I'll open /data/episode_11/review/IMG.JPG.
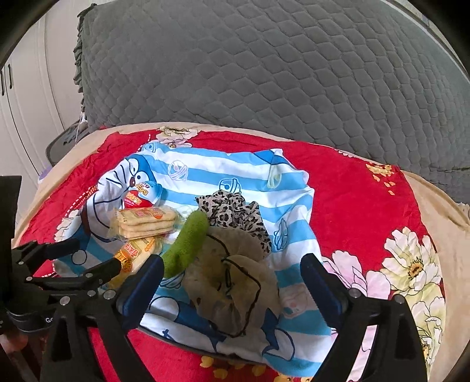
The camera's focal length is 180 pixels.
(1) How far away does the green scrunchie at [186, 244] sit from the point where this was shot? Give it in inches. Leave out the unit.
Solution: 6.4
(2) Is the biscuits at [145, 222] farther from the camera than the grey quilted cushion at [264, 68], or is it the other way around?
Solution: grey quilted cushion
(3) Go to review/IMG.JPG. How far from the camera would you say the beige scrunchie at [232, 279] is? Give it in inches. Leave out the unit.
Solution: 6.2
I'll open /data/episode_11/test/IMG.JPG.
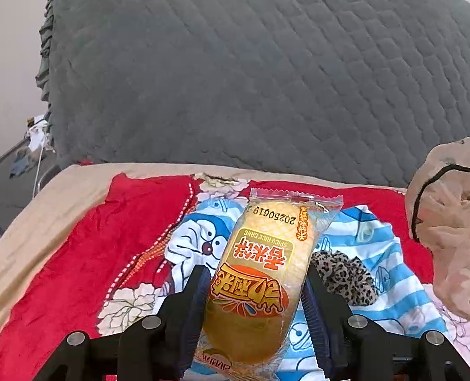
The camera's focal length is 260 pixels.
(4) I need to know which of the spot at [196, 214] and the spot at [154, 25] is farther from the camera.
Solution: spot at [154, 25]
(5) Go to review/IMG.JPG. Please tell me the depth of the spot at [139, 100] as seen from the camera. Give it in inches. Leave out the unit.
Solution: 17.5
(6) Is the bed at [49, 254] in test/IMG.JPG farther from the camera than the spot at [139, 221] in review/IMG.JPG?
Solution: yes
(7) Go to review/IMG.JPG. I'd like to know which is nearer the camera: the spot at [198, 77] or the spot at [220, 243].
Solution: spot at [220, 243]
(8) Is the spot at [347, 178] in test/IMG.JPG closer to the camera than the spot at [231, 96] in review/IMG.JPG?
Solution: no
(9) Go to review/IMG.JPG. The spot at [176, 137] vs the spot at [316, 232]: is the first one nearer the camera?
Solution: no
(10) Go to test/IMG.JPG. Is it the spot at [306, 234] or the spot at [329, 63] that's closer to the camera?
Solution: spot at [306, 234]
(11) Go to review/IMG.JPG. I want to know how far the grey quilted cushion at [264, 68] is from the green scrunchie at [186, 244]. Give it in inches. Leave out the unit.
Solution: 17.1
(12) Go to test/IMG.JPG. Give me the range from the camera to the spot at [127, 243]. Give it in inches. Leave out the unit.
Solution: 15.1
